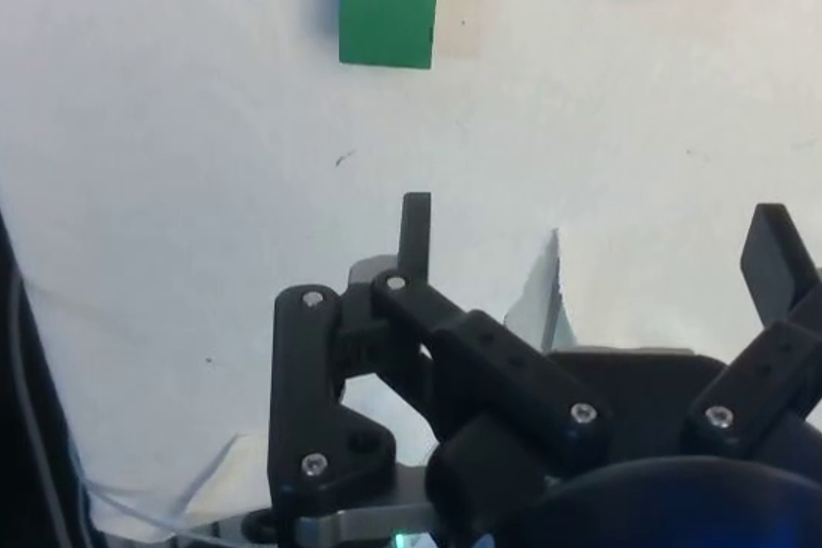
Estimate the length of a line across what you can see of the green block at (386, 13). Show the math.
Physical size ≈ 4.9 cm
Endpoints: (339, 11), (433, 16)
Apparent size = √((433 − 339)² + (16 − 11)²) = 94 px
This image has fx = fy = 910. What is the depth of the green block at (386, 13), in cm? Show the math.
Distance = focal length × physical size / apparent size = 910 × 4.9 / 94 = 47.4 cm
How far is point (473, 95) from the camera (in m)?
0.56
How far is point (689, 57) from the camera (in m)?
0.56
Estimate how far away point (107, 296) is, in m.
0.66
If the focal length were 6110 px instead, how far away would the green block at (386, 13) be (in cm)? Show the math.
Distance = focal length × physical size / apparent size = 6110 × 4.9 / 94 = 318.5 cm
